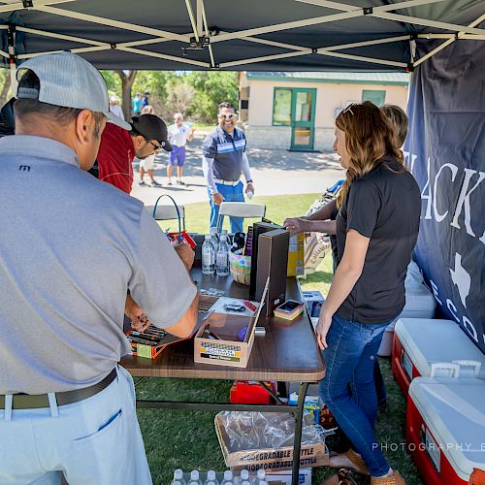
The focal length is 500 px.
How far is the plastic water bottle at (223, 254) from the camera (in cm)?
273.4
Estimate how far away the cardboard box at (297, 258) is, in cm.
268.4
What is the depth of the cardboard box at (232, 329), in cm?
169.7
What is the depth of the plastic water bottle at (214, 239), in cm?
283.1
